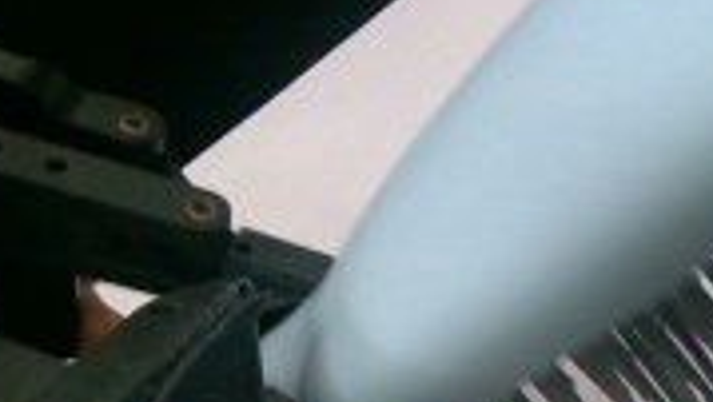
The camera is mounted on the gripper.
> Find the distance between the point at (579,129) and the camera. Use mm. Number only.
75
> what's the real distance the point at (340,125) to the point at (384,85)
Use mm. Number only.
32
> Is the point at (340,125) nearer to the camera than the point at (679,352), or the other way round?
point at (679,352)
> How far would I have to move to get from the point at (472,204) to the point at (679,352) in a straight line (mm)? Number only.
28
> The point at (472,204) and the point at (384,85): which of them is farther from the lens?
point at (384,85)
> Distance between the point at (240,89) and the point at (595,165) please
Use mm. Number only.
1114
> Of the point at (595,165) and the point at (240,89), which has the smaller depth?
point at (595,165)
